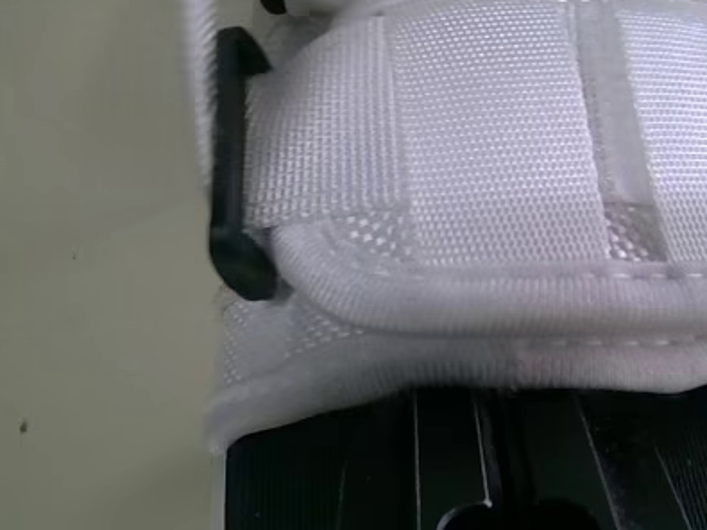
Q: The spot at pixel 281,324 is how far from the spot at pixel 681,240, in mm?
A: It comes to 44mm.
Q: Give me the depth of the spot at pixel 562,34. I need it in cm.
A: About 7.9cm.
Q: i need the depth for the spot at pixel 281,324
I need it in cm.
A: It's 7.9cm away.
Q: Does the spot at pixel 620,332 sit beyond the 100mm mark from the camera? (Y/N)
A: N.
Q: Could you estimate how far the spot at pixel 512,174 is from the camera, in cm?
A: 7.1cm, roughly.
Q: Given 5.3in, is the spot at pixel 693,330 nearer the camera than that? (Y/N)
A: Y.
